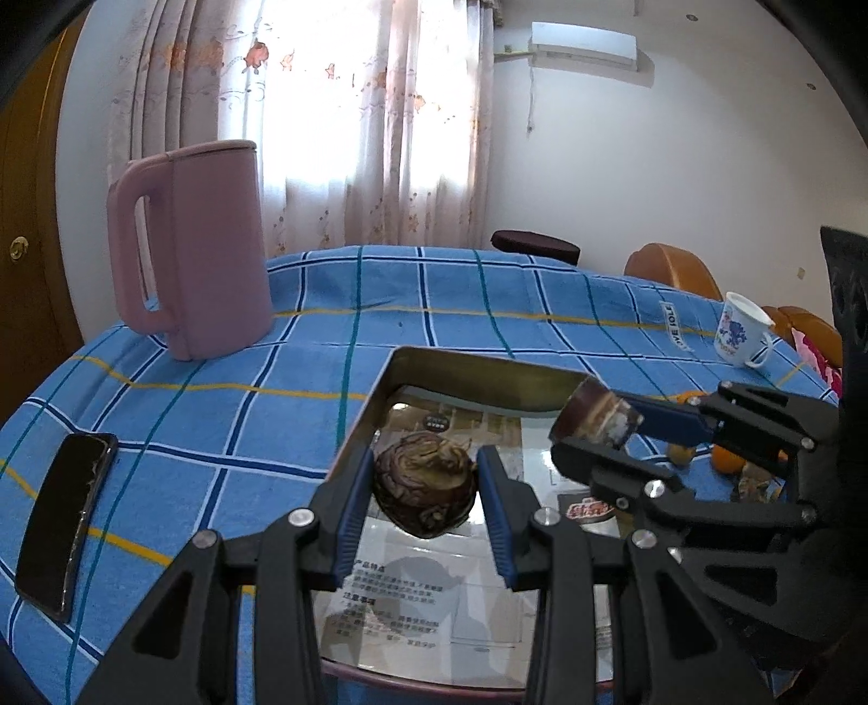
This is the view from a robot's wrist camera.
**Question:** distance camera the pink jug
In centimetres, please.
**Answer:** 24.4 centimetres

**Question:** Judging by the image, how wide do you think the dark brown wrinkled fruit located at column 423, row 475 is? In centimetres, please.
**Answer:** 3.5 centimetres

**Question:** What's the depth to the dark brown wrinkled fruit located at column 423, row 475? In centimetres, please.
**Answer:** 10.5 centimetres

